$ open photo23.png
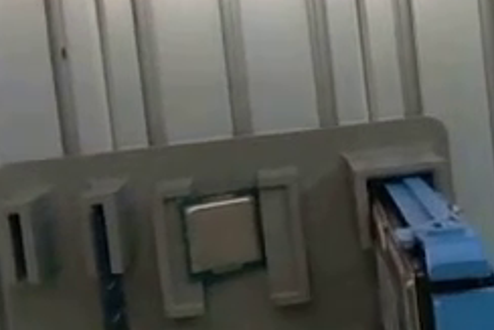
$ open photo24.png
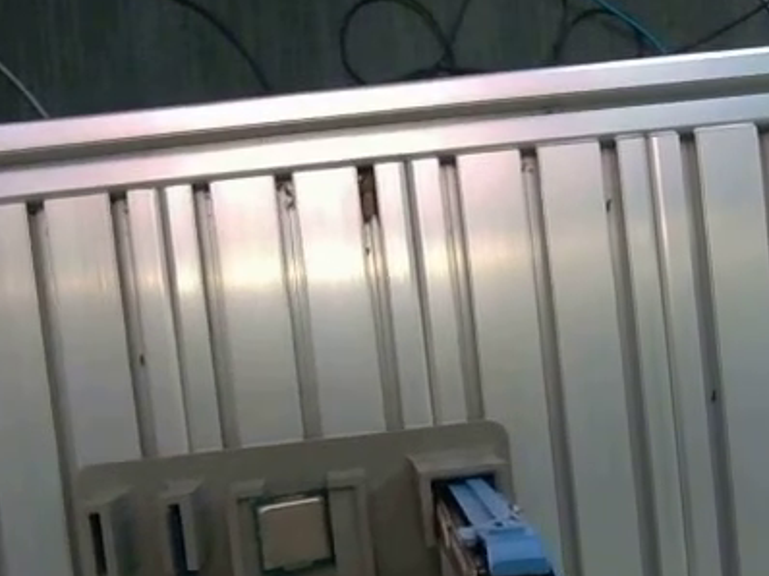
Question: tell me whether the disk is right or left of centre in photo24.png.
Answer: right

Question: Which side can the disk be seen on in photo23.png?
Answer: right

